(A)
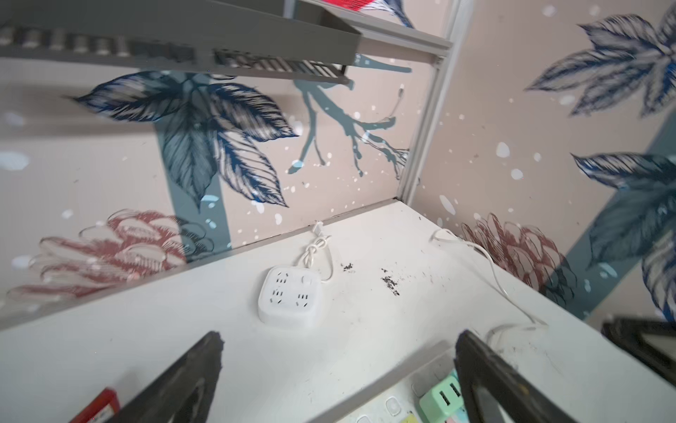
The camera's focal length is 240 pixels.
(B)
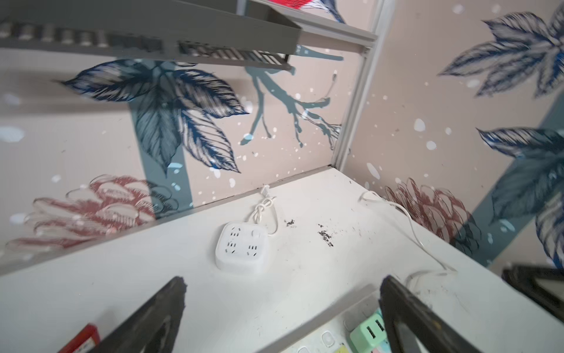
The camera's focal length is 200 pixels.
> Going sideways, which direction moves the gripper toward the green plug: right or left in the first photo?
Right.
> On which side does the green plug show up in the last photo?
Right.
